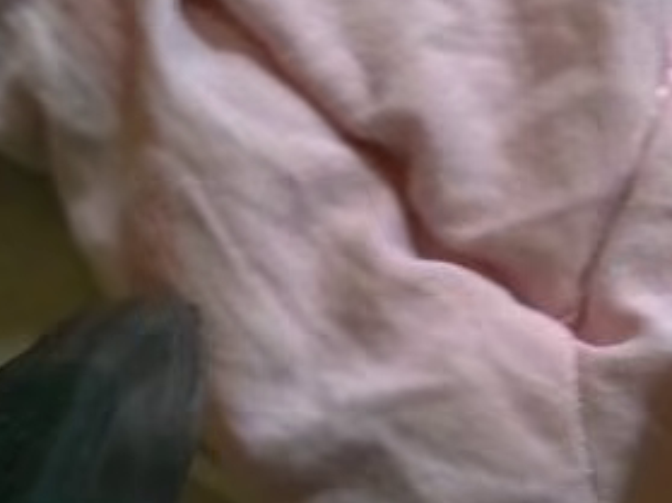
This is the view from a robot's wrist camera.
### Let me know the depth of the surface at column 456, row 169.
123 millimetres.

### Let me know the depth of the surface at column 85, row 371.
78 millimetres.

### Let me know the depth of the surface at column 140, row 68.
130 millimetres.

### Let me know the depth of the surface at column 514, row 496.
111 millimetres.

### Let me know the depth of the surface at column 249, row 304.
122 millimetres.

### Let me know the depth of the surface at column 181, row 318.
102 millimetres.

